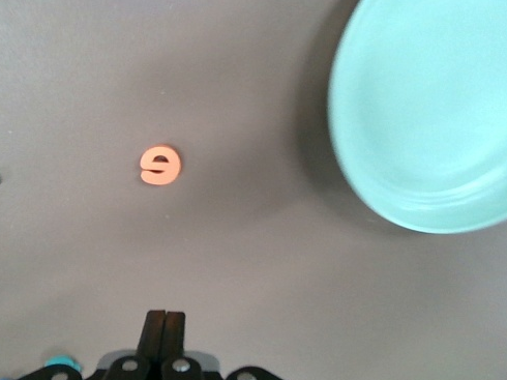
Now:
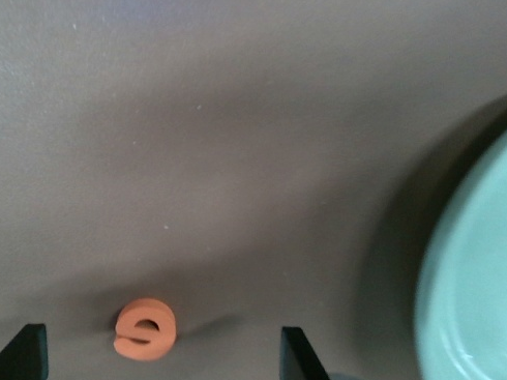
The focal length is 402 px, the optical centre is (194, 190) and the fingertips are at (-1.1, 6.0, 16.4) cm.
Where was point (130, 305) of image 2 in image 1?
[148, 149]
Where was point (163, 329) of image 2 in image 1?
[172, 161]
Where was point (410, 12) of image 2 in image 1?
out of view
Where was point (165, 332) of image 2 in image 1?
[173, 164]
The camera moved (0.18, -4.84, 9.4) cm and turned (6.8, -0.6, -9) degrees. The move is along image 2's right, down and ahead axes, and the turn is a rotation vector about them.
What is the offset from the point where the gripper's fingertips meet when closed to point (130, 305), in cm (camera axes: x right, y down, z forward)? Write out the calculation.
Same point in image 1: (148, 149)
Lens distortion: small
With the camera's turn undone = (148, 149) rotated by (-6.8, 0.6, 9) degrees = (156, 190)
Disparity in y = 190 − 305 = -115 px
Pixels from centre = 190 − 190 = 0 px
Depth = (focal length × move down − pixels from centre × move ahead) ÷ disparity = (402 × (-4.84) − 0 × 9.4) ÷ (-115) = (-1945.68 − 0) ÷ (-115) = -1945.68 ÷ (-115) = 16.9 cm
Right of the camera = (x − centre x) × depth ÷ focal length = (130 − 194) × 16.9 ÷ 402 = -2.7 cm
Down from the camera = (y − centre y) × depth ÷ focal length = (305 − 190) × 16.9 ÷ 402 = 4.8 cm
Offset = (right, down, depth) − fingertips = (-2.7, 4.8, 16.9) − (-1.1, 6.0, 16.4) = (-1.6, -1.2, 0.5) cm
If I closed now, would that point be between the fingertips? maybe
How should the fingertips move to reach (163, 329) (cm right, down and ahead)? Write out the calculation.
Same point in image 1: (172, 161)
Lens distortion: small
With the camera's turn undone = (172, 161) rotated by (-6.8, 0.6, 9) degrees = (177, 206)
Disparity in y = 206 − 329 = -123 px
Pixels from centre = 206 − 190 = 16 px
Depth = (focal length × move down − pixels from centre × move ahead) ÷ disparity = (402 × (-4.84) − 16 × 9.4) ÷ (-123) = (-1945.68 − 150.4) ÷ (-123) = -2096.08 ÷ (-123) = 17.0 cm
Right of the camera = (x − centre x) × depth ÷ focal length = (163 − 194) × 17.0 ÷ 402 = -1.3 cm
Down from the camera = (y − centre y) × depth ÷ focal length = (329 − 190) × 17.0 ÷ 402 = 5.9 cm
Offset = (right, down, depth) − fingertips = (-1.3, 5.9, 17.0) − (-1.1, 6.0, 16.4) = (-0.2, -0.1, 0.6) cm
If I closed now, would that point be between the fingertips? maybe
